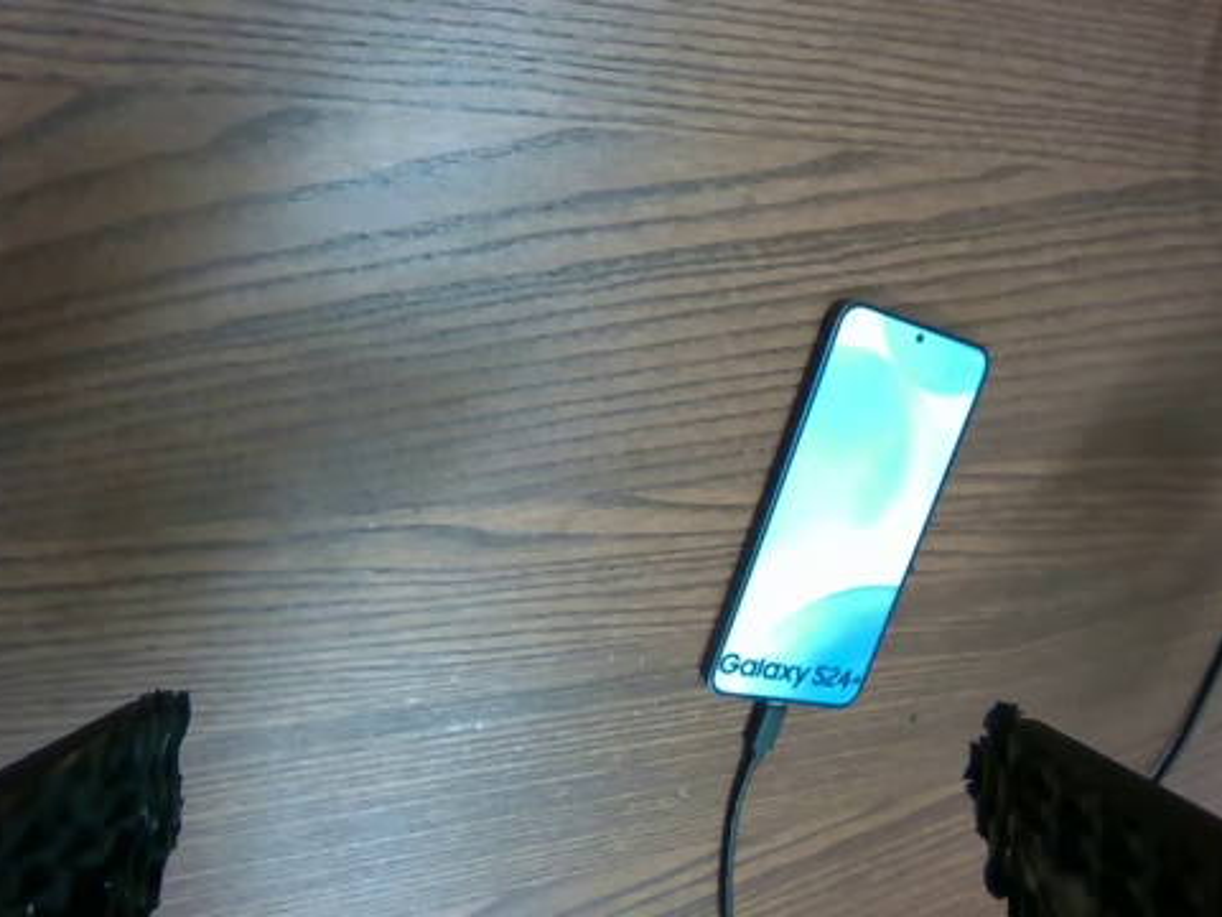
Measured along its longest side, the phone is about 15.5 cm.
